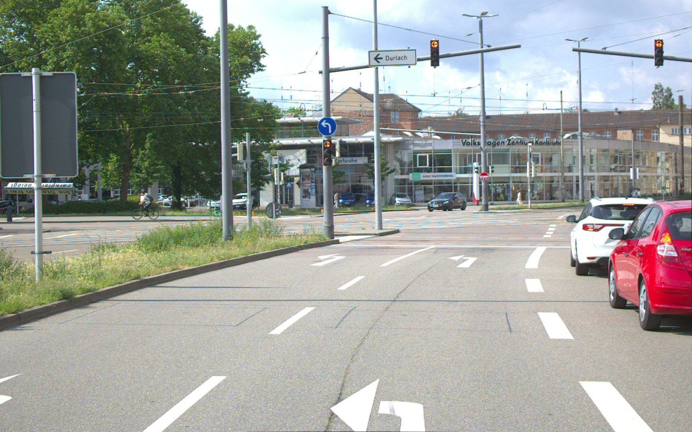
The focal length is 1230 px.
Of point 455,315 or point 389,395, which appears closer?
point 389,395

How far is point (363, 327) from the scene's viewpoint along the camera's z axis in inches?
535

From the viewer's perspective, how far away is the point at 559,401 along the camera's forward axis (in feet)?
29.8

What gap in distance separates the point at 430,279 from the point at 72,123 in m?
6.51

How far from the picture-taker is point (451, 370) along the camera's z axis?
420 inches

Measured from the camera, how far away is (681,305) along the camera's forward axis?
13.1 meters

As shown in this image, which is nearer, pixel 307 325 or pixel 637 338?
pixel 637 338

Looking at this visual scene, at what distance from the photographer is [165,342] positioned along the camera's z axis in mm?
12274

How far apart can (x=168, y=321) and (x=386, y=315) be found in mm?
2657

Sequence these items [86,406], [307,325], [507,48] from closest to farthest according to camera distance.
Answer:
[86,406] → [307,325] → [507,48]

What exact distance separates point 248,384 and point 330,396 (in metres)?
0.84

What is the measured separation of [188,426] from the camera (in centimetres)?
795

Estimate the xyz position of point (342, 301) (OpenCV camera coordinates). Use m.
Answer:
(-0.02, 1.21, 16.65)

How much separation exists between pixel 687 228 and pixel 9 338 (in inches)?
283

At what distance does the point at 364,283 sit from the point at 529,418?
11.3 metres

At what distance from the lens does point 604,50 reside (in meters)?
38.1

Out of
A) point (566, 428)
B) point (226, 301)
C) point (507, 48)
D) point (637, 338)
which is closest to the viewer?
point (566, 428)

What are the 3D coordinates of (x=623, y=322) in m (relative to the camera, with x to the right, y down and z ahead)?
(3.31, 1.30, 14.62)

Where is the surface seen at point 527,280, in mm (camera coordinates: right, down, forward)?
(3104, 1161, 20854)

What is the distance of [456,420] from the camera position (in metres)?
8.32

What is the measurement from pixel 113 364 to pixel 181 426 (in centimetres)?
306

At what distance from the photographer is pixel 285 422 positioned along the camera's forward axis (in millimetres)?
8205

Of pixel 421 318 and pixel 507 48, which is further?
pixel 507 48
